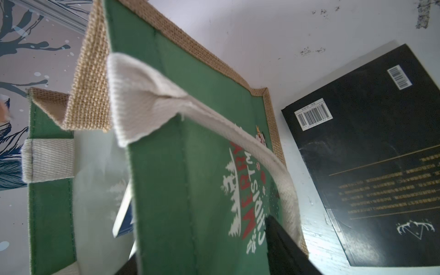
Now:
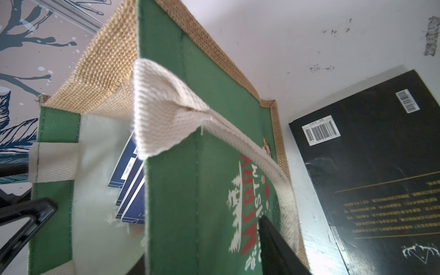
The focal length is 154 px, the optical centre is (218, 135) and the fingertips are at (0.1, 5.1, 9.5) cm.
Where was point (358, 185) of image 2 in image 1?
[351, 166]
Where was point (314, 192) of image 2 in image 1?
[309, 176]
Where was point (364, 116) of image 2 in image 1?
[355, 96]
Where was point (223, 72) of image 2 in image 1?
[205, 65]
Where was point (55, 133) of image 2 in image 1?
[48, 128]
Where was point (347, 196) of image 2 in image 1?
[342, 178]
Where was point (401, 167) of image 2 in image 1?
[394, 145]
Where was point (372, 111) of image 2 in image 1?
[364, 90]
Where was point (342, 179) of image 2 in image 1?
[336, 162]
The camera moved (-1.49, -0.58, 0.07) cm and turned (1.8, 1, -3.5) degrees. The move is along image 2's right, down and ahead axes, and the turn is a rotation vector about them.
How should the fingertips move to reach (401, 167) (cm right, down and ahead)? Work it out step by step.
In image 1: (394, 145)
Lens distortion: small
Corrected for the turn = (394, 145) rotated by (-1.8, -1, 3.5) degrees = (387, 160)
Parallax in x = 387 - 401 = -14 px
Pixels from centre = 387 - 218 = 169 px
Depth = (focal length * move right - pixels from centre * move ahead) / parallax = (154 * (-1.49) - 169 * 0.07) / (-14) = (-229.46 - 11.83) / (-14) = -241.29 / (-14) = 17.2 cm
Right of the camera ≈ 20.5 cm
Down from the camera ≈ 3.3 cm
From the fingertips = (right, down, depth) - fingertips = (20.5, 3.3, 17.2) - (0.1, 5.1, 9.5) = (20.4, -1.8, 7.7) cm
Would closing now pinch that exact spot? no
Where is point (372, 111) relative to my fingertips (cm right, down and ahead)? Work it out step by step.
In image 1: (364, 90)
Lens distortion: small
Corrected for the turn = (364, 90) rotated by (-1.8, -1, 3.5) degrees = (360, 105)
Parallax in x = 360 - 372 = -12 px
Pixels from centre = 360 - 218 = 142 px
Depth = (focal length * move right - pixels from centre * move ahead) / parallax = (154 * (-1.49) - 142 * 0.07) / (-12) = (-229.46 - 9.94) / (-12) = -239.4 / (-12) = 19.9 cm
Right of the camera = (x - centre x) * depth / focal length = (372 - 218) * 19.9 / 154 = 19.9 cm
Down from the camera = (y - centre y) * depth / focal length = (111 - 135) * 19.9 / 154 = -3.1 cm
From the fingertips = (right, down, depth) - fingertips = (19.9, -3.1, 19.9) - (0.1, 5.1, 9.5) = (19.8, -8.2, 10.4) cm
Would closing now pinch that exact spot? no
